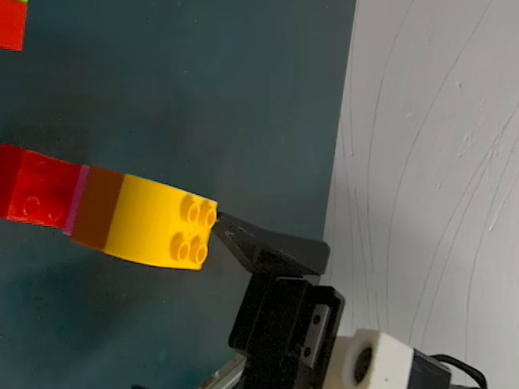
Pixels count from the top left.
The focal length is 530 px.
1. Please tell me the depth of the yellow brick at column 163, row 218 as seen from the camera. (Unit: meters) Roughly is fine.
About 0.23 meters
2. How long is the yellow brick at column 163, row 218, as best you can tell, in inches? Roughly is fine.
About 2 inches
